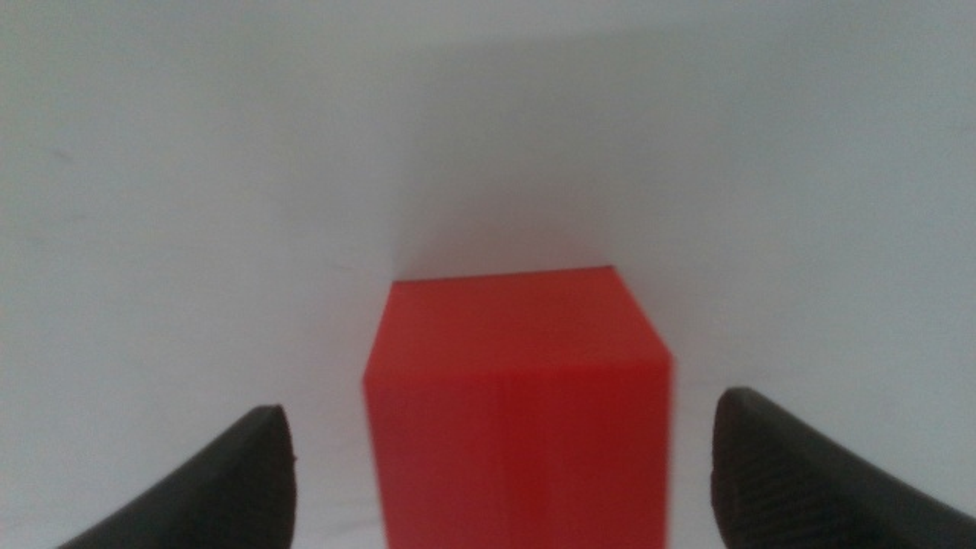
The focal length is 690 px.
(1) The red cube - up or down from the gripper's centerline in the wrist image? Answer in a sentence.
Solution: Move up in the image.
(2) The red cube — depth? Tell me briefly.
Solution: 115 mm or so.
